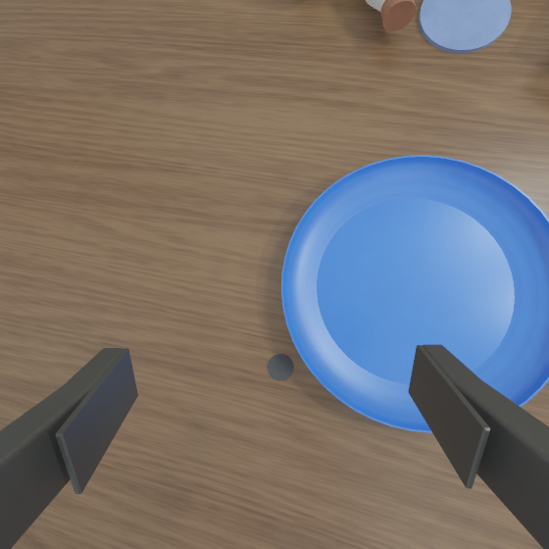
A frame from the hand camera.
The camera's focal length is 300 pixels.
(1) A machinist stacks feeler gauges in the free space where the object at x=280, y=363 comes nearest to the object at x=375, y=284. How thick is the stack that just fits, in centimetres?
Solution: 2 centimeters
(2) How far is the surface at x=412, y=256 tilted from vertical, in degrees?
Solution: 90°
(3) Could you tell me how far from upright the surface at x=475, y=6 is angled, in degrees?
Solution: 90°
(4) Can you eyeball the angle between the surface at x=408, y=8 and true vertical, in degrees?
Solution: 1°
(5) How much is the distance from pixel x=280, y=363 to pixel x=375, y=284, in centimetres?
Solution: 12 centimeters
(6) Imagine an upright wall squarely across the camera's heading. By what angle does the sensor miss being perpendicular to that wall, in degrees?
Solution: 11°
